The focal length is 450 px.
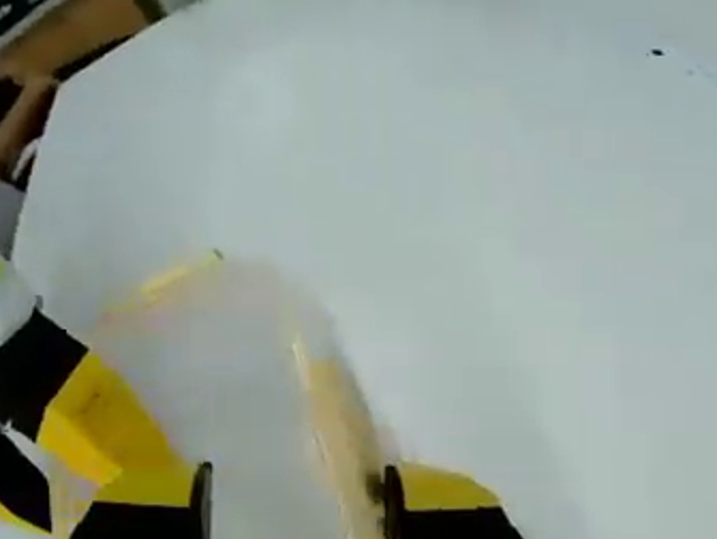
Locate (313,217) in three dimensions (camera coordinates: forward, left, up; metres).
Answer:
(0.267, 0.026, 0.031)

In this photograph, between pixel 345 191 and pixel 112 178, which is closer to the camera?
pixel 345 191

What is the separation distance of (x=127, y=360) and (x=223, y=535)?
0.408 feet

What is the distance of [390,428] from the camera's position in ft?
0.629

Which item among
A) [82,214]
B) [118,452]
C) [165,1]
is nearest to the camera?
[118,452]

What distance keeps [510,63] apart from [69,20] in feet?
6.651

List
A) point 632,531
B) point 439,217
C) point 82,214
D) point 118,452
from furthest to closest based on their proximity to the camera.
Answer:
point 82,214
point 439,217
point 632,531
point 118,452

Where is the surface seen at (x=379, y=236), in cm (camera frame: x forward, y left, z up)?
(24.8, -1.2, 1.8)

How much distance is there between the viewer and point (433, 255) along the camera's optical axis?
0.766ft

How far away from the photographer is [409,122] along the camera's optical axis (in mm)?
292

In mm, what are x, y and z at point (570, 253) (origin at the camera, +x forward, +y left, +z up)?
(215, -109, 8)

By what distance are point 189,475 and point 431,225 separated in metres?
0.185

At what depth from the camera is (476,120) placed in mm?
278

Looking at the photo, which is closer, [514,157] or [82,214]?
[514,157]

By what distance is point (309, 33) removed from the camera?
401 millimetres

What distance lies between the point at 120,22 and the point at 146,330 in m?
1.961

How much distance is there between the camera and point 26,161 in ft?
1.989

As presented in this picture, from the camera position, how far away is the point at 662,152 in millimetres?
231

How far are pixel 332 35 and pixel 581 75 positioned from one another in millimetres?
228

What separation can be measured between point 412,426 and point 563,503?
0.252ft

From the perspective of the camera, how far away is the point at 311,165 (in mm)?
293

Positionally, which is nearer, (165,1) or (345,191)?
(345,191)

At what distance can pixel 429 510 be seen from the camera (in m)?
0.088
